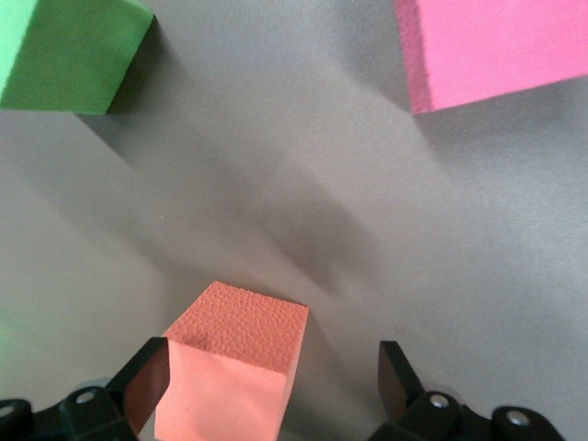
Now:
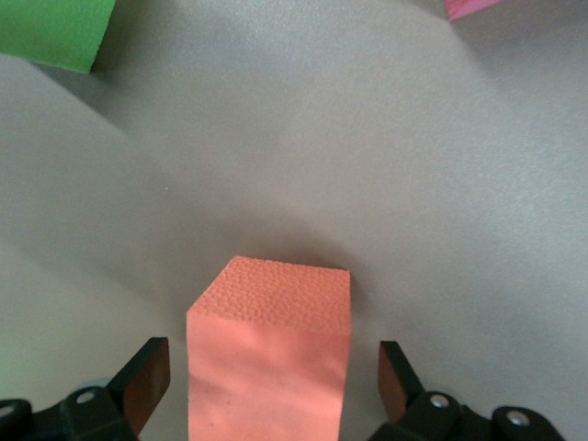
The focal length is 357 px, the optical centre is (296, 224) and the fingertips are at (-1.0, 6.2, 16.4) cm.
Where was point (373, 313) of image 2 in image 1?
[328, 347]
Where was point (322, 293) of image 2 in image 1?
[278, 329]
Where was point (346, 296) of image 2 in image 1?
[297, 334]
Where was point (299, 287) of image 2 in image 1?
[260, 320]
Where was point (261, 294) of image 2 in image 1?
[225, 324]
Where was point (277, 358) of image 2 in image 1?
[229, 382]
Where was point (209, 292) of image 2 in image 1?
[182, 318]
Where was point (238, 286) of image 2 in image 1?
[209, 314]
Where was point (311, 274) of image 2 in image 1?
[275, 307]
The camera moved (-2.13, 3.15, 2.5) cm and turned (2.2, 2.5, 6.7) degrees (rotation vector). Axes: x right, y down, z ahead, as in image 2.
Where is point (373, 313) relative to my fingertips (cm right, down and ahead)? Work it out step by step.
Same point in image 1: (328, 347)
Lens distortion: small
Corrected for the turn = (328, 347) rotated by (-2.2, -2.5, -6.7) degrees = (328, 358)
Disparity in x = 328 − 373 = -45 px
Pixels from centre = 328 − 296 = 32 px
Depth = (focal length × move right − pixels from centre × move ahead) / disparity = (357 × (-2.13) − 32 × 2.5) / (-45) = (-760.41 − 80) / (-45) = -840.41 / (-45) = 18.7 cm
Right of the camera = (x − centre x) × depth / focal length = (373 − 296) × 18.7 / 357 = 4.0 cm
Down from the camera = (y − centre y) × depth / focal length = (313 − 224) × 18.7 / 357 = 4.7 cm
From the fingertips = (right, down, depth) − fingertips = (4.0, 4.7, 18.7) − (-1.0, 6.2, 16.4) = (5.0, -1.5, 2.3) cm
Between the fingers? no
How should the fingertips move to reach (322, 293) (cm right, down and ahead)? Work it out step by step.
Same point in image 1: (278, 329)
Lens distortion: small
Corrected for the turn = (278, 329) rotated by (-2.2, -2.5, -6.7) degrees = (275, 347)
Disparity in y = 347 − 293 = 54 px
Pixels from centre = 347 − 224 = 123 px
Depth = (focal length × move down − pixels from centre × move ahead) / disparity = (357 × 3.15 − 123 × 2.5) / 54 = (1124.55 − 307.5) / 54 = 817.05 / 54 = 15.1 cm
Right of the camera = (x − centre x) × depth / focal length = (322 − 296) × 15.1 / 357 = 1.1 cm
Down from the camera = (y − centre y) × depth / focal length = (293 − 224) × 15.1 / 357 = 2.9 cm
From the fingertips = (right, down, depth) − fingertips = (1.1, 2.9, 15.1) − (-1.0, 6.2, 16.4) = (2.1, -3.3, -1.3) cm
Between the fingers? no
